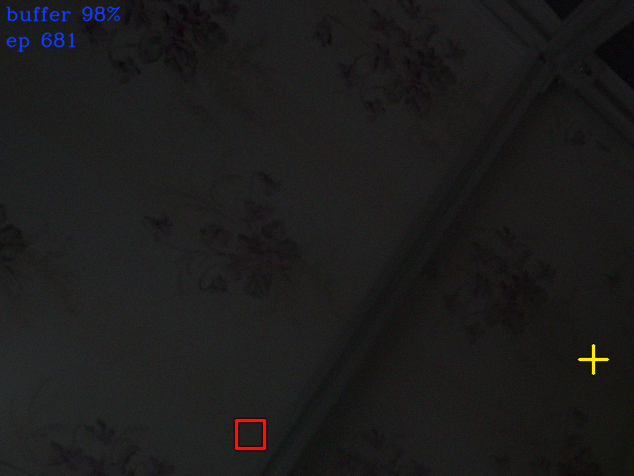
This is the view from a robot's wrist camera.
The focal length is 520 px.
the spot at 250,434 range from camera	51.7 centimetres
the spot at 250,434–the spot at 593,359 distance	35.3 centimetres
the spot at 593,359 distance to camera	49.9 centimetres
